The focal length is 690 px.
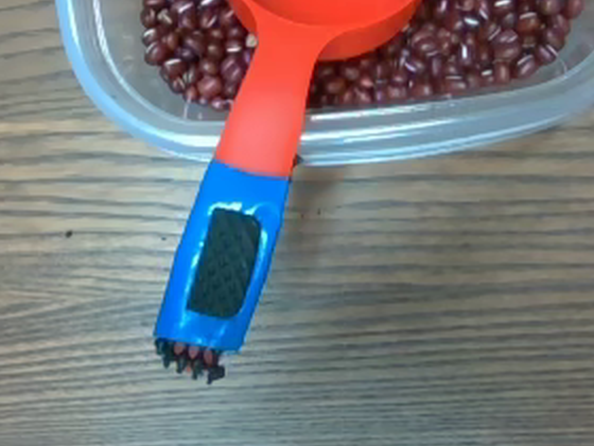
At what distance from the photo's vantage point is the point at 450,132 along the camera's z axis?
180 mm

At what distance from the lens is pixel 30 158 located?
0.264 m

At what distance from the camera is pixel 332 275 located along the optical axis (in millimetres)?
257

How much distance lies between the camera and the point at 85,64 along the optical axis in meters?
0.181

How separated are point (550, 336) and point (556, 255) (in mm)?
29

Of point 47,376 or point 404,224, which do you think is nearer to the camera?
point 404,224

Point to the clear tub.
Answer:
(107, 100)

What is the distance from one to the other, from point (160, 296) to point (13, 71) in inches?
4.09

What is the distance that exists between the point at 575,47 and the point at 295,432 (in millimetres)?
168

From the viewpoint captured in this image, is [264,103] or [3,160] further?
[3,160]

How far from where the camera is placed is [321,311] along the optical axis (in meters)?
0.259

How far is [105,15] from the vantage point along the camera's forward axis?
7.42 inches

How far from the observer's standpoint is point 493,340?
0.254 metres

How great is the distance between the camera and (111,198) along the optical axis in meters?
0.262

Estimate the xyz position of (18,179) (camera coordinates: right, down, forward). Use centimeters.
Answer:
(-10.9, -1.7, 26.5)

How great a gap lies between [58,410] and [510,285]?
0.182m

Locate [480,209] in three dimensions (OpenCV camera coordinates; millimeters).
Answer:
(65, -5, 249)

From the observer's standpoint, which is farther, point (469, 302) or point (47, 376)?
point (47, 376)
